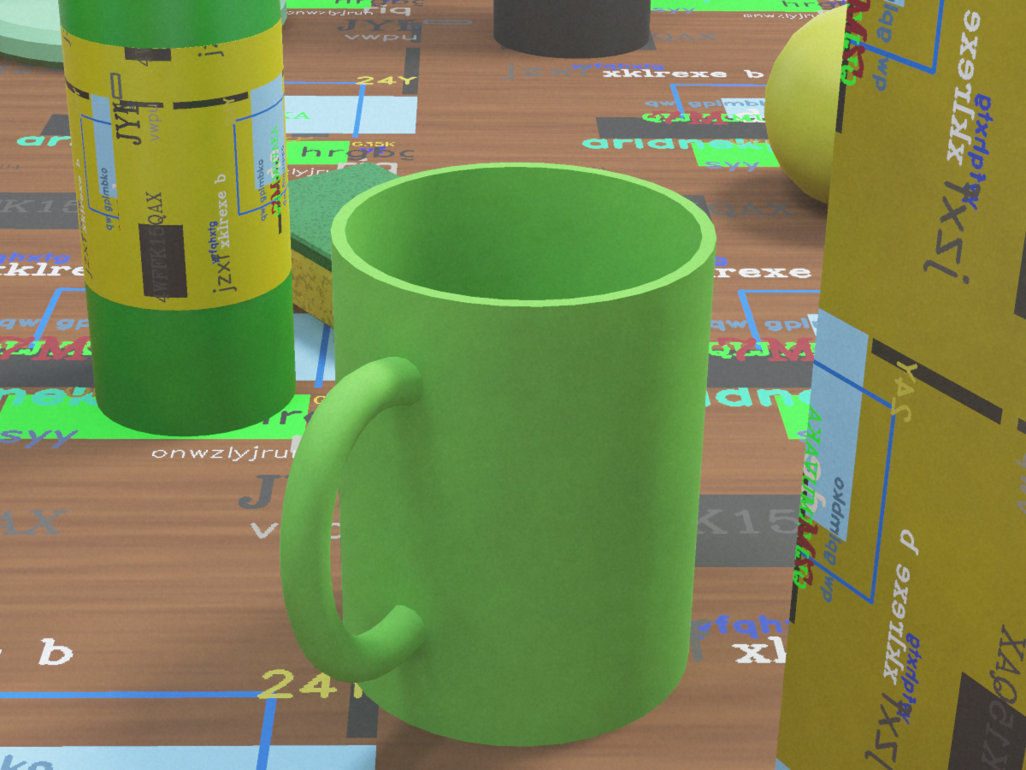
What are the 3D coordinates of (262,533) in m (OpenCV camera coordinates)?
(-0.066, 0.039, 0.499)

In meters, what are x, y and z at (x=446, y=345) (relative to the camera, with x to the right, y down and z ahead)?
(-0.013, -0.008, 0.378)

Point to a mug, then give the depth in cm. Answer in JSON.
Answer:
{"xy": [507, 451], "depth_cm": 38.6}

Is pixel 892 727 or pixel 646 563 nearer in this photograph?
pixel 892 727

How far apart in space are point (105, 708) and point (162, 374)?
13.3cm

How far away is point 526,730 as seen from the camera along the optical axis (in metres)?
0.417

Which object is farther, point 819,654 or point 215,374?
point 215,374

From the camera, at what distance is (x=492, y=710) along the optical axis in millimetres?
415

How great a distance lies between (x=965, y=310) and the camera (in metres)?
0.314

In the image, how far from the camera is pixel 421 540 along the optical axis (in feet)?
1.317

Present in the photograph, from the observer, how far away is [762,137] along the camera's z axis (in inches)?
31.08

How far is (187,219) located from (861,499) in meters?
0.236

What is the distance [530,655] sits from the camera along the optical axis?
16.06 inches

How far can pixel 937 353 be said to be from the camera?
32.3 cm

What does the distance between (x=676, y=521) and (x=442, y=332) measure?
7.4 centimetres

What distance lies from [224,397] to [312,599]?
178 millimetres

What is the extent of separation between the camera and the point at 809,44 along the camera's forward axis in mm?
683
